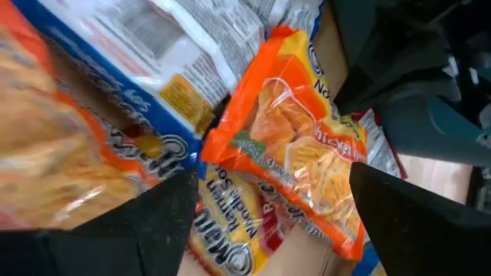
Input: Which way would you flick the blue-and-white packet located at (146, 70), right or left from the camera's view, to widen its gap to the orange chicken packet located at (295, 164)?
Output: left
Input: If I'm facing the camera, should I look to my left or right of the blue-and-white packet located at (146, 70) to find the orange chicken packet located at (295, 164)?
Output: left
